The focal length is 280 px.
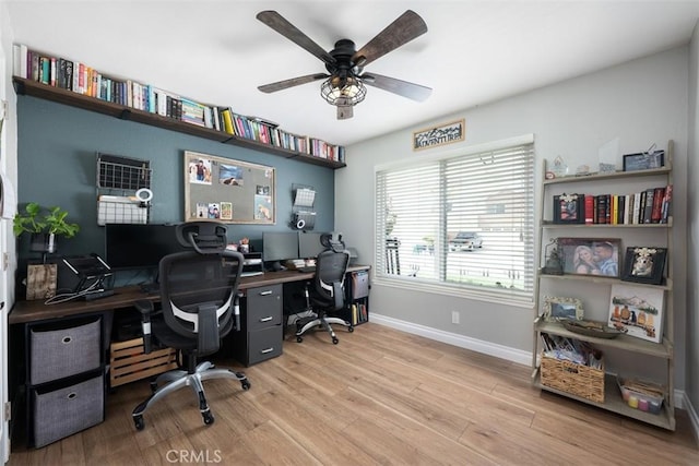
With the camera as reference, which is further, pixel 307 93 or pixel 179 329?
pixel 307 93

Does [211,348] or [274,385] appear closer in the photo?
[211,348]

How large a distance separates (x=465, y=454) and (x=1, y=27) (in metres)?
3.29

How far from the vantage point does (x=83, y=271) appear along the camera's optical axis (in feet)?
6.29

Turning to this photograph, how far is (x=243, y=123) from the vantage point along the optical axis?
114 inches

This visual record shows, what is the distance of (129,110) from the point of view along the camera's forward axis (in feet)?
7.20

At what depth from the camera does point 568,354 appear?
2008mm

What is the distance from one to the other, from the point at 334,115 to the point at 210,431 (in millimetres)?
2834

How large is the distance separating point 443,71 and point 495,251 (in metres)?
1.69

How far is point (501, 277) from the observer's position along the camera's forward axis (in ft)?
8.77

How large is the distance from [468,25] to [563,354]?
91.5 inches

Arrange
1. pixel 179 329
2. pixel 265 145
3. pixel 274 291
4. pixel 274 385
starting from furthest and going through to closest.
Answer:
pixel 265 145, pixel 274 291, pixel 274 385, pixel 179 329

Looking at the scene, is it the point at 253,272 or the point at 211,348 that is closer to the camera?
the point at 211,348

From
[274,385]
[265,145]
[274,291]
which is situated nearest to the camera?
[274,385]

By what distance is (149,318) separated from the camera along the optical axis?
1.69 meters

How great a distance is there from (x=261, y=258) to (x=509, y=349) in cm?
261

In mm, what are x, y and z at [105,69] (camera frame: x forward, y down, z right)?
(2078, -1234, -1838)

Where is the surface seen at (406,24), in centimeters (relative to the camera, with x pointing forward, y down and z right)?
(134, -101, 28)

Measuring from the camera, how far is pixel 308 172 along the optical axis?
3.84 metres

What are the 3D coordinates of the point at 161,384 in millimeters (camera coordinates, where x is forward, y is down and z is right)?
(2131, 1172, -1455)

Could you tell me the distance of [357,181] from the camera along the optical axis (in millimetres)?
3873

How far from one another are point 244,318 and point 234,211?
1.23 meters

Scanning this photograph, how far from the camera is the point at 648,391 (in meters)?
1.77
